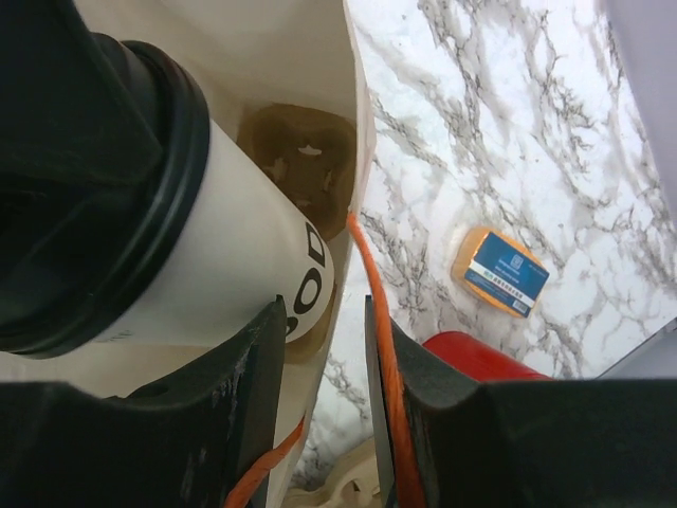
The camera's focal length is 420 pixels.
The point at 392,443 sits 8.2 cm from the camera.
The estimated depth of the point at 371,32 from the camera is 43.1 cm.
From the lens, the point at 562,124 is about 50.6 cm away.
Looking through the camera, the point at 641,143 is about 54.2 cm away.
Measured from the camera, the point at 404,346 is 9.9 cm away.
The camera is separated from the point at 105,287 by 8.8 cm.
